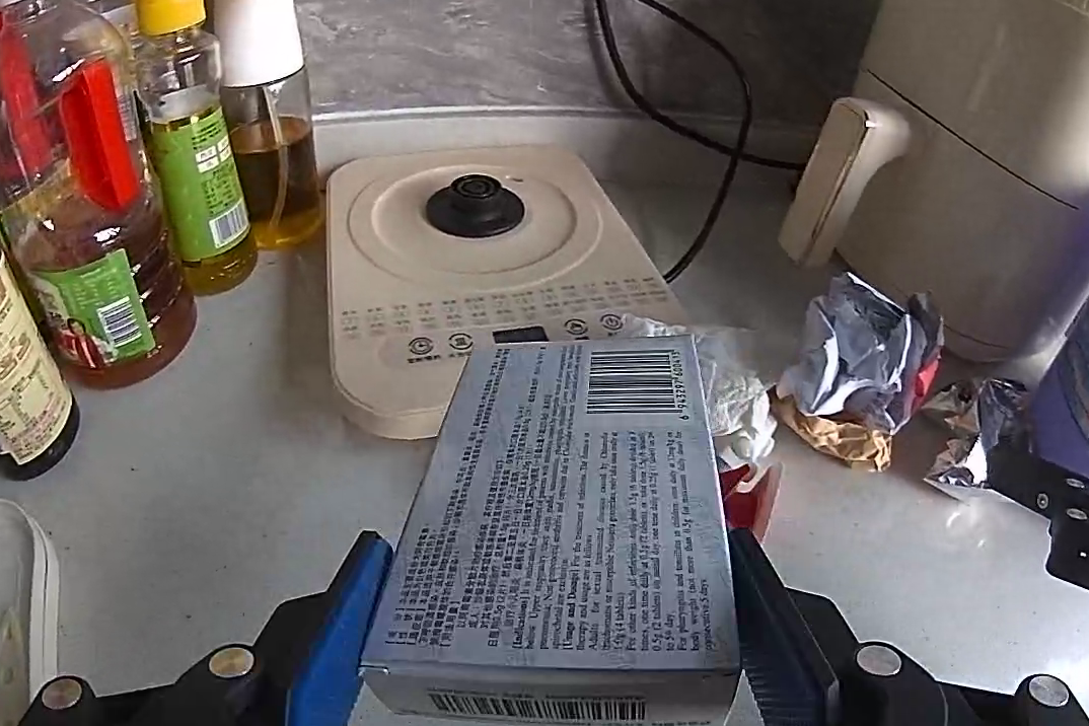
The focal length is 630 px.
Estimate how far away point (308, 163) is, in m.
0.34
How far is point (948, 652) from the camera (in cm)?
21.6
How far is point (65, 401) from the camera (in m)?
0.23
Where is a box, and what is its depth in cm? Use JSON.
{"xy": [561, 581], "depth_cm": 9.8}
